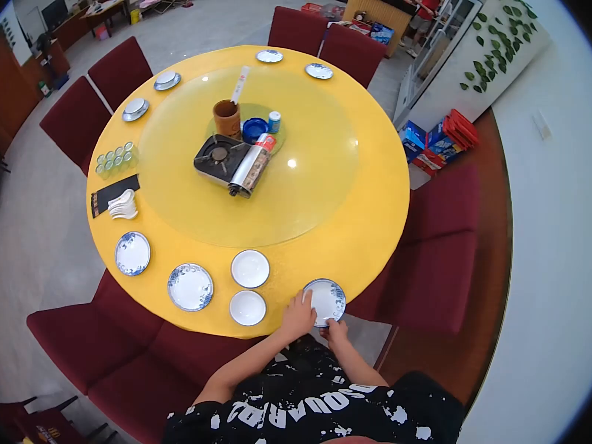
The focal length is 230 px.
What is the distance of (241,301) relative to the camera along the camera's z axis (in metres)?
0.66

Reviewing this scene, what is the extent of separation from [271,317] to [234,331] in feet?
0.44

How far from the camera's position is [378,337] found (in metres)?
1.43

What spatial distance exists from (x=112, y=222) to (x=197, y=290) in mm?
452

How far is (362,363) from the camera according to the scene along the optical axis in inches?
19.15

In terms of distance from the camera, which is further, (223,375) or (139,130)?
(139,130)

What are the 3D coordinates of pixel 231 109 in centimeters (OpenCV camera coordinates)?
(-22.5, -39.8, 71.5)

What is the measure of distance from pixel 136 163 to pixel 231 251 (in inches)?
22.51

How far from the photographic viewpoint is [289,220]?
801 mm

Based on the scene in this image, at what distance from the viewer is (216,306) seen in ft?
2.24

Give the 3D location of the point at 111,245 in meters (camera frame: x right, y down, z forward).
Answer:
(-0.690, 0.092, 0.648)

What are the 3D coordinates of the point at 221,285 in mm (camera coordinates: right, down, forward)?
(-244, 213, 710)

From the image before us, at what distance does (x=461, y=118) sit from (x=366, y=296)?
1.55 metres

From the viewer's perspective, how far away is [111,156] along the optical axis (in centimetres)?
71.3

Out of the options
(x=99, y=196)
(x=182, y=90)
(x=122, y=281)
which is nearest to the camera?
(x=122, y=281)

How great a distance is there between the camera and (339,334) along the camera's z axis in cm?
61.4

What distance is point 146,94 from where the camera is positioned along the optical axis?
904 millimetres

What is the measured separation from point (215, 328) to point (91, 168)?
2.976 feet

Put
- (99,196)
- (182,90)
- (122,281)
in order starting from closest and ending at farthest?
(122,281) → (99,196) → (182,90)

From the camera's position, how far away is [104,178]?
0.72 metres

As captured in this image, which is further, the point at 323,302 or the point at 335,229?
the point at 335,229

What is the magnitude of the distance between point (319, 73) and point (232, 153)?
77.7 centimetres

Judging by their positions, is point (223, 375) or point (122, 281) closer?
point (223, 375)
